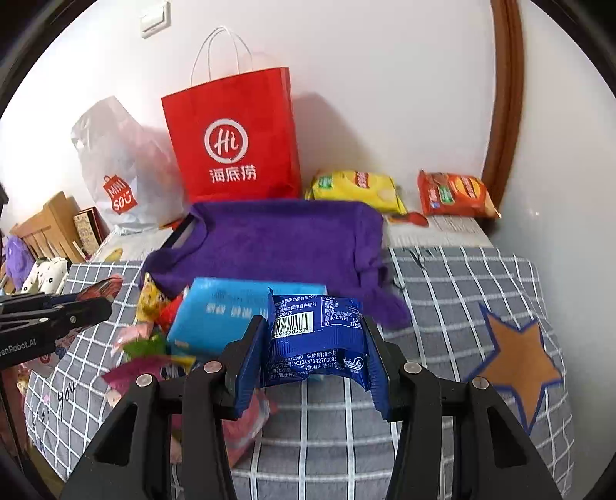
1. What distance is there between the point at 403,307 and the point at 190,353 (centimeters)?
About 23.5cm apart.
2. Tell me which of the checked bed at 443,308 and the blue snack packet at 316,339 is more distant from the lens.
The checked bed lies farther out.
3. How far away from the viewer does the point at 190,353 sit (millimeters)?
Somewhere near 195mm.
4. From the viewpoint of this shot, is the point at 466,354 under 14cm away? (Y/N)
N
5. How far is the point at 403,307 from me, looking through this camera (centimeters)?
The depth is 25.8cm.
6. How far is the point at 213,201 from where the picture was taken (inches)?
16.8in or so.
